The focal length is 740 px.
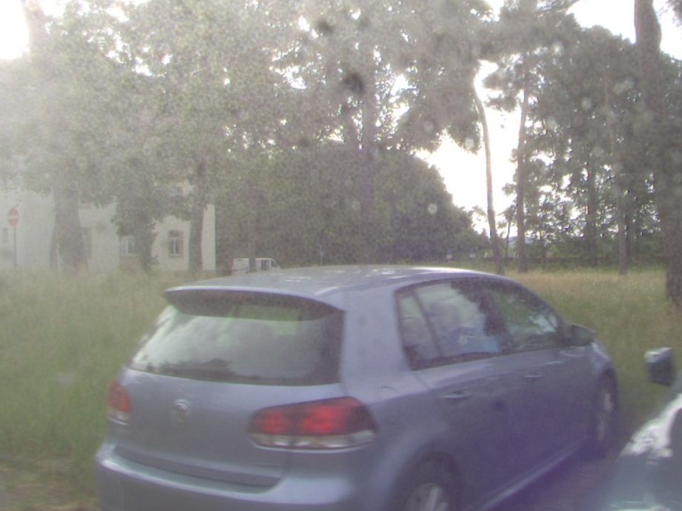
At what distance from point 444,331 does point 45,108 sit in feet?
56.3

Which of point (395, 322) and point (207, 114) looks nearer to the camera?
point (395, 322)

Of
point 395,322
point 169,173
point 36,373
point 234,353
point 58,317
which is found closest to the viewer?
point 395,322

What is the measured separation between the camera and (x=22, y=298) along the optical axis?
8114 mm

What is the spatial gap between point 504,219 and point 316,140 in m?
30.8

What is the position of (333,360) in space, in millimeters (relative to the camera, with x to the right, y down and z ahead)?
(-21, 421, 3110)

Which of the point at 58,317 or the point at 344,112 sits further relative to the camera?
the point at 344,112

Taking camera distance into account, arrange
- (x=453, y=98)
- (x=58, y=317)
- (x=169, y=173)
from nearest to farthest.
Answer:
(x=58, y=317) < (x=453, y=98) < (x=169, y=173)

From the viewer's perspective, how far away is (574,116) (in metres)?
51.6

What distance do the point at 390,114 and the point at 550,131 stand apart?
103 feet

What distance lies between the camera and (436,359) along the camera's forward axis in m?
3.71

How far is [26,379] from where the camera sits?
647cm

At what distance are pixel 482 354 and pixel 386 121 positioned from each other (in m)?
21.2

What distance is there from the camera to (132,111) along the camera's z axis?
30319 millimetres

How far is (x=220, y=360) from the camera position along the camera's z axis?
356cm

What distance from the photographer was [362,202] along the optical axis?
74.2ft

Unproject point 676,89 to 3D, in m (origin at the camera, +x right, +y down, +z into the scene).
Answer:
(3.55, -1.70, 7.44)

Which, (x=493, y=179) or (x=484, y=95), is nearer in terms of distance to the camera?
(x=484, y=95)

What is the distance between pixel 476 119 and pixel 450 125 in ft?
41.0

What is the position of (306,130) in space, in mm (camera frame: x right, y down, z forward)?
(-953, -3610, 22553)

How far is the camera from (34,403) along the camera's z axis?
5.83 meters

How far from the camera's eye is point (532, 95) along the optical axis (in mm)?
6872

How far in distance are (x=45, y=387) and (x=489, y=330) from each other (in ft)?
11.6
